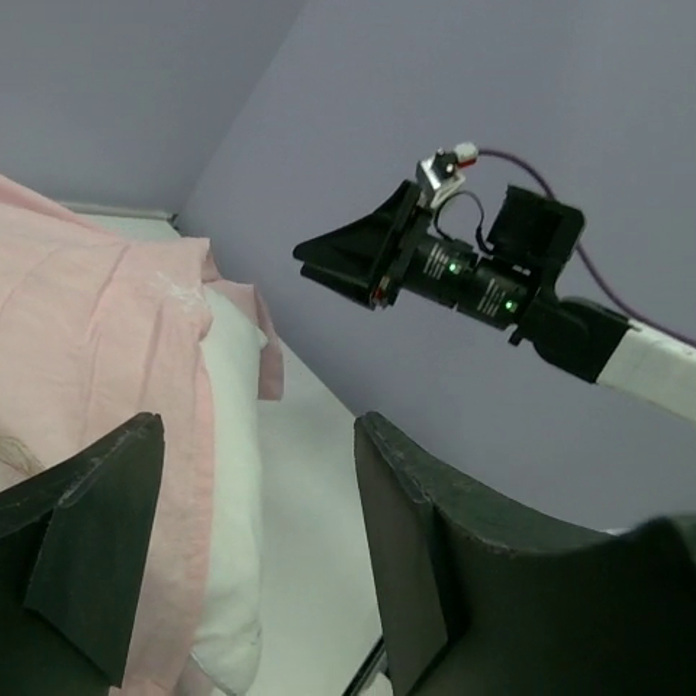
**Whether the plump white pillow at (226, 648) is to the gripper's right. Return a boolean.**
False

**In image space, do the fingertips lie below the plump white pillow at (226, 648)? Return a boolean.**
False

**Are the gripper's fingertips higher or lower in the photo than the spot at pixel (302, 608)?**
Higher

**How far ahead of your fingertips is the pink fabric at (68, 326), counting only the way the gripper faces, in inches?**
~5.3in

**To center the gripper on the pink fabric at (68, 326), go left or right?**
Left

